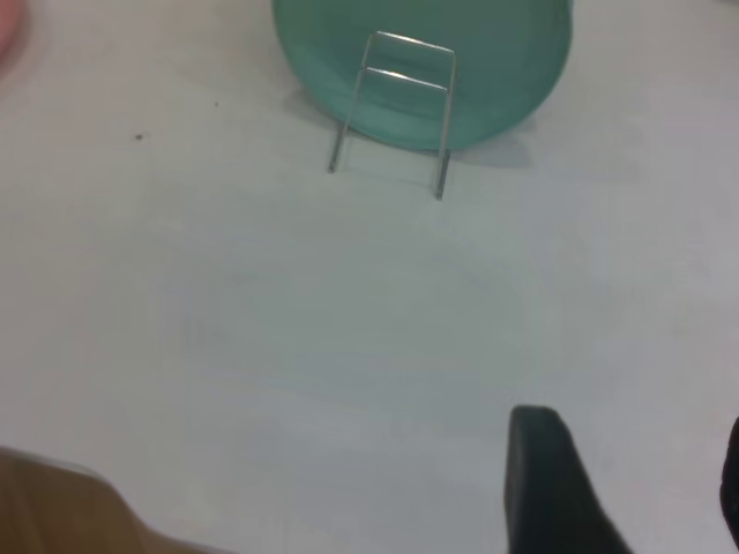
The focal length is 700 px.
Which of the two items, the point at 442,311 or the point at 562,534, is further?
the point at 442,311

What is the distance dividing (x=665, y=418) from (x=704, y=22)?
0.406 metres

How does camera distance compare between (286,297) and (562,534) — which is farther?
(286,297)

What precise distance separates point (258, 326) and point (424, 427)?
127 millimetres

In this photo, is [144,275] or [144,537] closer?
[144,537]

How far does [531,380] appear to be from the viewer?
46.4 centimetres

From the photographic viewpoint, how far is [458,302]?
487 mm

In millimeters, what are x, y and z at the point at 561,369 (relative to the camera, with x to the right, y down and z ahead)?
(132, 58, 470)

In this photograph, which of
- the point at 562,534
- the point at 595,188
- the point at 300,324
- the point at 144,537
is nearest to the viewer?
the point at 562,534

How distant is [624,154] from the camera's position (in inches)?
22.45

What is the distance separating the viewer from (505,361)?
0.469m

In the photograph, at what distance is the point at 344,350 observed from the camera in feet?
1.514

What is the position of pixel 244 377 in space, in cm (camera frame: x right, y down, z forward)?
(-7.5, 6.0, 44.6)

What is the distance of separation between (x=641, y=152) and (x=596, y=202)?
2.74 inches

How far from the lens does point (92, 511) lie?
0.399 m

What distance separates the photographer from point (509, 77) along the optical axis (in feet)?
1.629

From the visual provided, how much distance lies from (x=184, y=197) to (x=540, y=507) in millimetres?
452

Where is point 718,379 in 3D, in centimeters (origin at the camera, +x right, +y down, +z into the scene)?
(23.9, 6.5, 47.8)

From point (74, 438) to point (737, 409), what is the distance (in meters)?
0.420

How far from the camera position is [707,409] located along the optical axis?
46.6 centimetres

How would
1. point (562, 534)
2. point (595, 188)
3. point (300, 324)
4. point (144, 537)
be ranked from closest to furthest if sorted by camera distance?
point (562, 534), point (144, 537), point (300, 324), point (595, 188)

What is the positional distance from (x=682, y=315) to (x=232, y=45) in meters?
0.409

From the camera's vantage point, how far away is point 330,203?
518mm
